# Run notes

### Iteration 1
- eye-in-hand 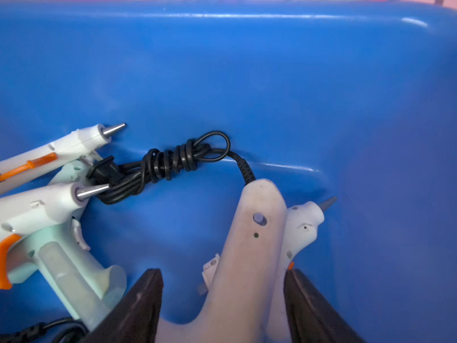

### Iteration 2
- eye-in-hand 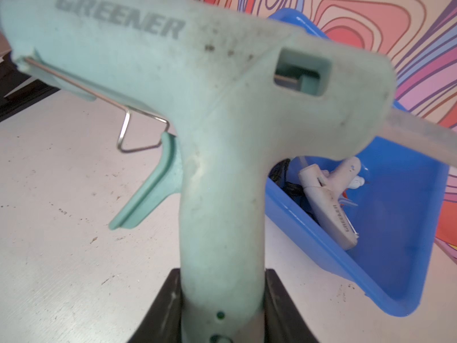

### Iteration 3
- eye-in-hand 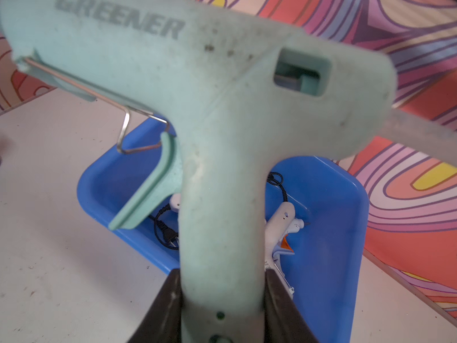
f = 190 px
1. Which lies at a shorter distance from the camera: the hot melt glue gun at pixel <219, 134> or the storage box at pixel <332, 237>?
the hot melt glue gun
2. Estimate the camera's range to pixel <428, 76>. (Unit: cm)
24.8 cm
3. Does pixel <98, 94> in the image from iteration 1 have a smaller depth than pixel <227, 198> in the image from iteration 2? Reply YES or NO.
NO
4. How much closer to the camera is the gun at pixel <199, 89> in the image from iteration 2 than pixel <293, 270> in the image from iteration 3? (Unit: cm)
31.1 cm
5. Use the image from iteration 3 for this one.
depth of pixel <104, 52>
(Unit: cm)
6.5 cm
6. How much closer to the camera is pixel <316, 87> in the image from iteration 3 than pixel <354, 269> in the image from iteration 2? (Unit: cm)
17.2 cm
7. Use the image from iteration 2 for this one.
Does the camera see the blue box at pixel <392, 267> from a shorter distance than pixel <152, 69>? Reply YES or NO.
NO
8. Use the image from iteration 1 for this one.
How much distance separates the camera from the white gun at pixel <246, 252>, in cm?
11.6 cm
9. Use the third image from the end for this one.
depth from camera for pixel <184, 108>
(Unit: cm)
17.8 cm
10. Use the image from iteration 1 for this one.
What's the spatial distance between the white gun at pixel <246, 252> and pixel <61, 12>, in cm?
19.8 cm
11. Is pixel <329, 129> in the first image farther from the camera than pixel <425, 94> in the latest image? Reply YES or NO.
NO
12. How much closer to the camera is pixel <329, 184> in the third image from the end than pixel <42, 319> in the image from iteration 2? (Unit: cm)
5.9 cm
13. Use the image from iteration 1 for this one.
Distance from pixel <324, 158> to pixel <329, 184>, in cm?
2.2 cm
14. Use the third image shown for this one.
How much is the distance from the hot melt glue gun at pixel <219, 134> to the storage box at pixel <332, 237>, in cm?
36.0 cm
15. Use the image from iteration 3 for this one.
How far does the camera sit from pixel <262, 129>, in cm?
6.1 cm
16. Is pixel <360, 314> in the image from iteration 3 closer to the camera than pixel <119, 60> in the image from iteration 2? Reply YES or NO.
NO
